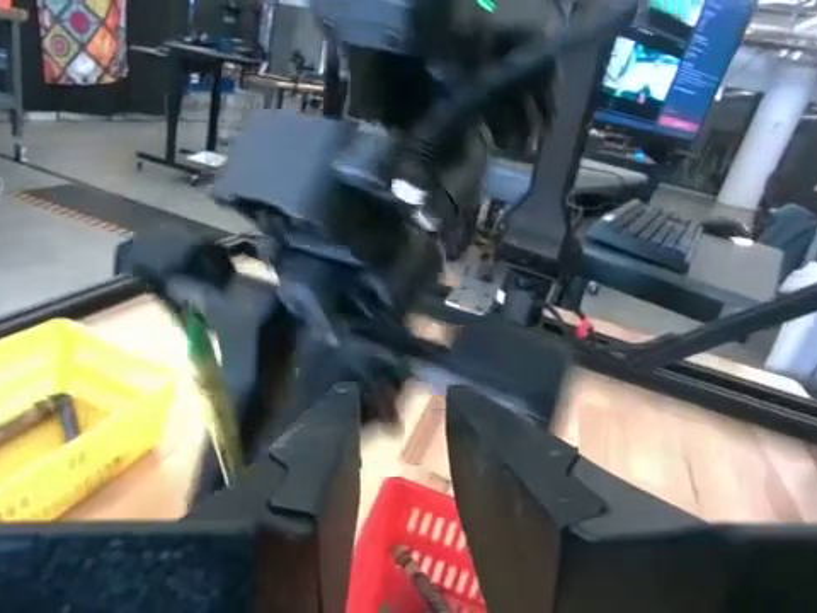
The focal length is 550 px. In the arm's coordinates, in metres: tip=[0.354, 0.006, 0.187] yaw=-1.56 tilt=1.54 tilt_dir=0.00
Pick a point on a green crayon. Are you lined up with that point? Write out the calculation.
Green crayon: at (206, 378)
Where the gripper would land if it went straight down: below the picture
Gap right in the picture ≈ -0.054 m
Gap up in the picture ≈ 0.082 m
Picture right, in the arm's axes = (cos(yaw), sin(yaw)) = (cos(-1.56), sin(-1.56)) = (0.011, -1.000)
Picture up, in the arm's axes = (-sin(yaw), cos(yaw)) = (1.000, 0.011)
Move = gap right * picture right + gap up * picture up = -0.054 * (0.011, -1.000) + 0.082 * (1.000, 0.011) = (0.081, 0.055) m
Goal = tip + move = (0.354, 0.006) + (0.081, 0.055) = (0.435, 0.061) m
Length of the move = sqrt(0.081^2 + 0.055^2) = 0.098 m
Lined up (within 0.02 m)? 0.098 >= 0.02, so no
